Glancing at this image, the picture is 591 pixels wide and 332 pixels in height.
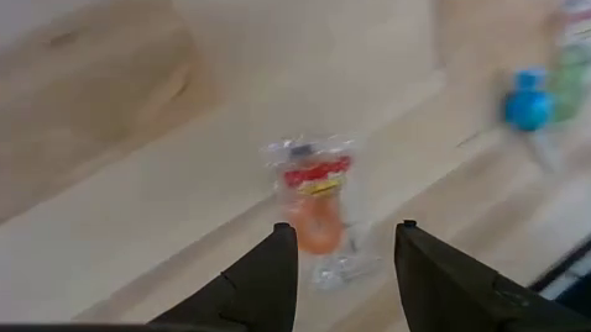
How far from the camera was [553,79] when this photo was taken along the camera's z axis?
207 mm

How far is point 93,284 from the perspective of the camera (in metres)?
0.146

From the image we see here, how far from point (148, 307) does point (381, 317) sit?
0.128 meters

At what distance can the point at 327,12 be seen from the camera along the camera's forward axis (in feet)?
0.468

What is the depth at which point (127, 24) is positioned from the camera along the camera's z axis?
0.119 metres

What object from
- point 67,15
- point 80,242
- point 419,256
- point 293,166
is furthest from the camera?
point 293,166

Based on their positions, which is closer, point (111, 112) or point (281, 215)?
point (111, 112)

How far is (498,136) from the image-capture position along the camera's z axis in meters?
0.207

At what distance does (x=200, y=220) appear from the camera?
0.153 m

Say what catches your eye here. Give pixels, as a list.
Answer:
- clear-wrapped orange sweet (314, 201)

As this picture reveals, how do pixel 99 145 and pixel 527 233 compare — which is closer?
pixel 99 145

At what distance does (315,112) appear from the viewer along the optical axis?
6.16 inches

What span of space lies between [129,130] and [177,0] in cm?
4.3

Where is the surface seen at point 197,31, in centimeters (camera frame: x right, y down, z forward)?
(-3.1, -4.2, 12.8)

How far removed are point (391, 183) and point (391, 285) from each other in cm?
6.5

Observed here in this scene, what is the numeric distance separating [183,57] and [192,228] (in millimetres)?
64

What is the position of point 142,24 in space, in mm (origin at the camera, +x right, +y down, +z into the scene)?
(-45, -42, 121)

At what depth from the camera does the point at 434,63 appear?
0.561 ft
